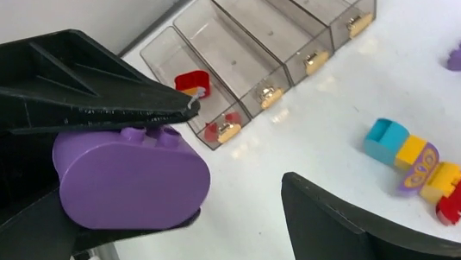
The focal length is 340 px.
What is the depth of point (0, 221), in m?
0.093
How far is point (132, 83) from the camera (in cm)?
14.9
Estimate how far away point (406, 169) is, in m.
0.391
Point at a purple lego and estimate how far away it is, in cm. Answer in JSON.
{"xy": [133, 178], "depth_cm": 12.9}
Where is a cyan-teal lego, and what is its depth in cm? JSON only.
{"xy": [387, 135], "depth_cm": 38.0}
